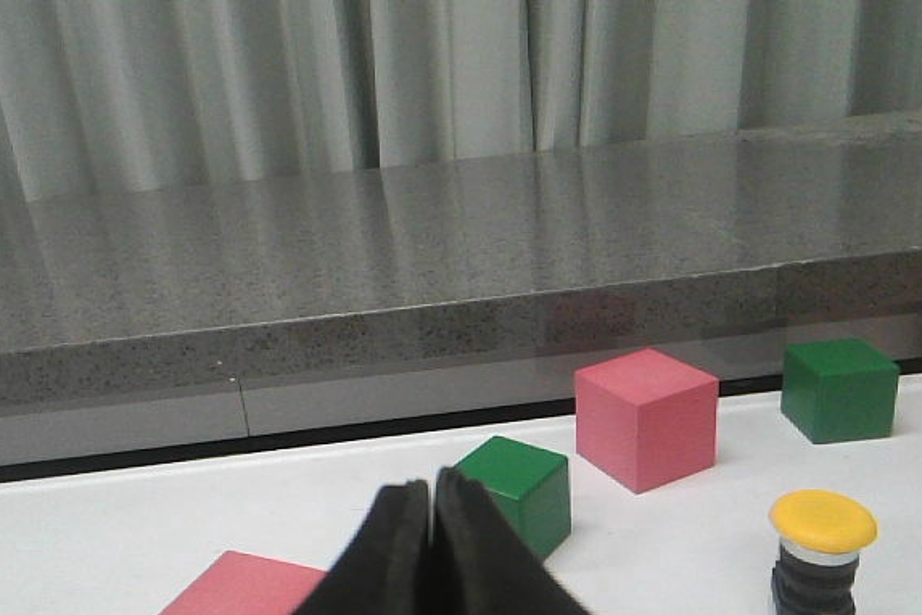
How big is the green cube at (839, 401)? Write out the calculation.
Actual size ~ 6.5 cm
Endpoints: (839, 340), (839, 440)
Apparent size = 440 - 340 = 100 px
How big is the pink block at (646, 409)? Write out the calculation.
Actual size ~ 8.9 cm
Endpoints: (645, 350), (649, 488)
Apparent size = sqrt((649 - 645)**2 + (488 - 350)**2) = 138 px
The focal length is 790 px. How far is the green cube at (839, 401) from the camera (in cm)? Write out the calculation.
Depth = focal length * actual size / apparent size = 790 * 6.5 / 100 = 51.4 cm
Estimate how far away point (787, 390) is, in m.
0.526
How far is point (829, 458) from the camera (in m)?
0.485
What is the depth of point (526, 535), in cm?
40.0
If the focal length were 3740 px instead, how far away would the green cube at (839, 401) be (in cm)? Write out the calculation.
Depth = focal length * actual size / apparent size = 3740 * 6.5 / 100 = 243.1 cm
